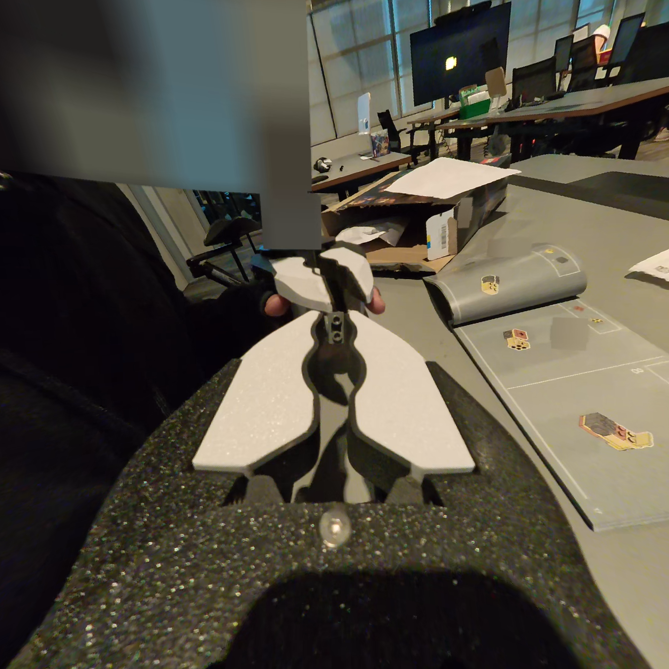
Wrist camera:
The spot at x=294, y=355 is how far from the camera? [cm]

about 9.7 centimetres

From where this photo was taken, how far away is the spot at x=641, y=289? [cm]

about 27.3 centimetres

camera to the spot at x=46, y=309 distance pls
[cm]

about 17.2 centimetres

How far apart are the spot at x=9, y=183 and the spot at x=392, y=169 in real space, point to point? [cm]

about 204.9 centimetres

